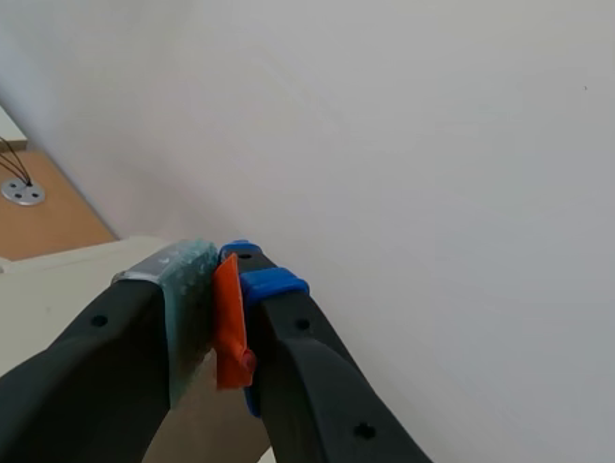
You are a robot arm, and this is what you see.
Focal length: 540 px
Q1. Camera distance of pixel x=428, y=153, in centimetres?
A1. 60.6 cm

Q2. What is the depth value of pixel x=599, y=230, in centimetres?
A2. 52.9 cm

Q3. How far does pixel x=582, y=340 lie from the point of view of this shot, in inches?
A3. 21.8 in

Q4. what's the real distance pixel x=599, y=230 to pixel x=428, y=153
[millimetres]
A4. 185 mm

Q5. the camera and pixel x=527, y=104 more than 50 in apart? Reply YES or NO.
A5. NO

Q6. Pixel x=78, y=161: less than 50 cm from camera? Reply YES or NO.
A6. NO

